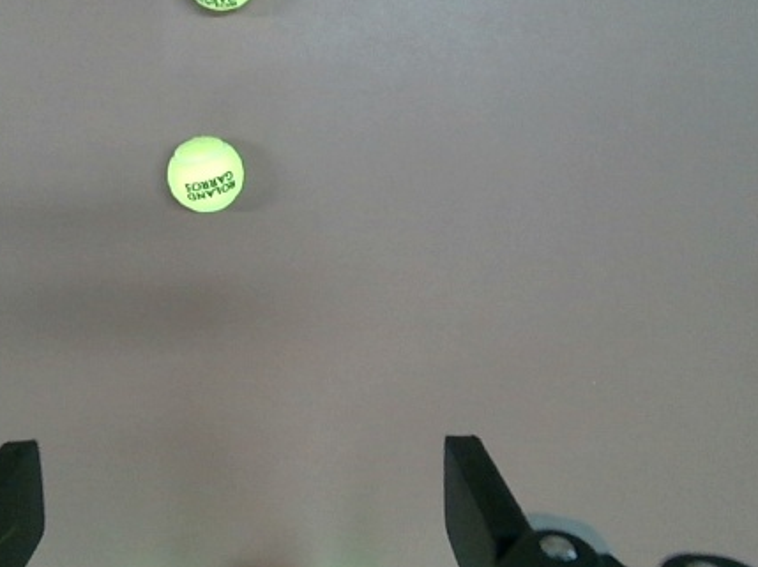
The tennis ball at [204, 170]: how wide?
6.4 cm

